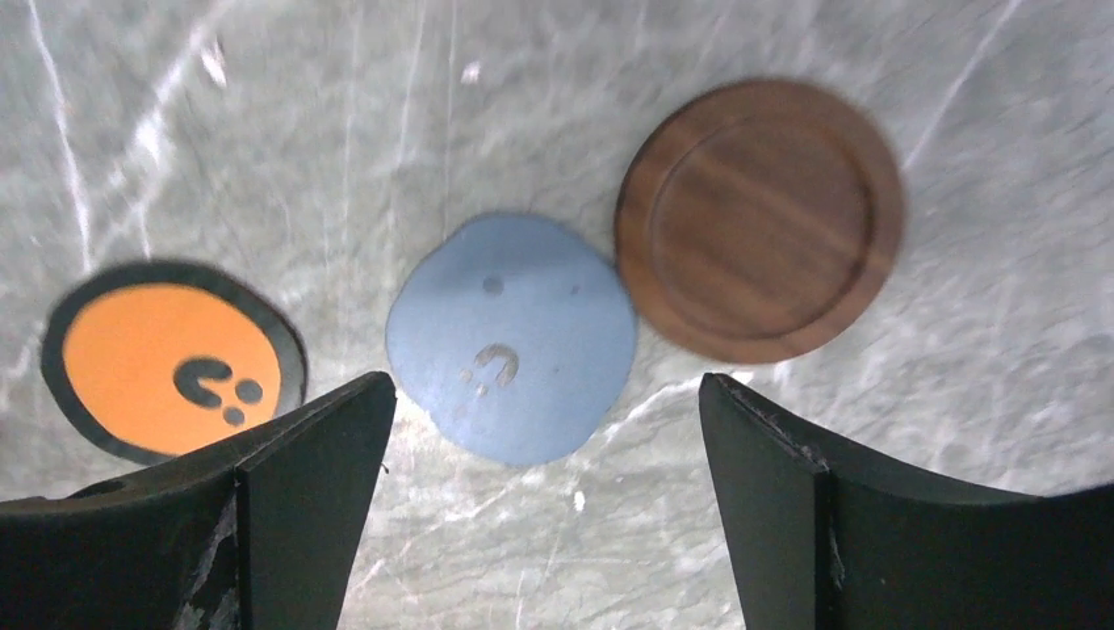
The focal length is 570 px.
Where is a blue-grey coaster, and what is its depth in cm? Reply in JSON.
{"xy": [512, 322], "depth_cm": 19.1}
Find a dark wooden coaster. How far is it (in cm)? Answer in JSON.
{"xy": [759, 215], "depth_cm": 17.7}
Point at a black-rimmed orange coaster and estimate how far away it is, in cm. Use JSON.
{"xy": [172, 351], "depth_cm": 19.5}
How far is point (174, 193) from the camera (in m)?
0.180
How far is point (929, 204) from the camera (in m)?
0.180
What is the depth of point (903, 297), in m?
0.190
